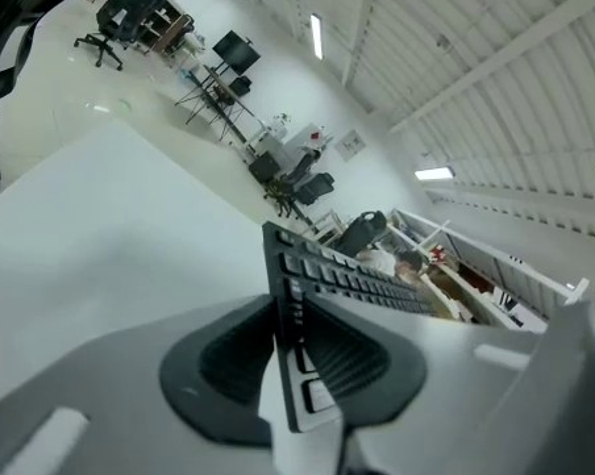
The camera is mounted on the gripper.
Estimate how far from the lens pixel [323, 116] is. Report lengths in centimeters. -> Roughly 384.5 centimeters from the viewpoint.
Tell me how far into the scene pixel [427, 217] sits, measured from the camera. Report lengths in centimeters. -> Looks like 439.0 centimeters.
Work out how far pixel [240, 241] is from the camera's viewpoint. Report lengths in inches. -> I'd say 15.7 inches.
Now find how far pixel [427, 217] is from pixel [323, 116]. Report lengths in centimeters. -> The distance is about 340.6 centimeters.
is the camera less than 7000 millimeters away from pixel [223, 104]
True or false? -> True.
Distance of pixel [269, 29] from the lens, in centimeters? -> I'd say 319.0 centimeters.
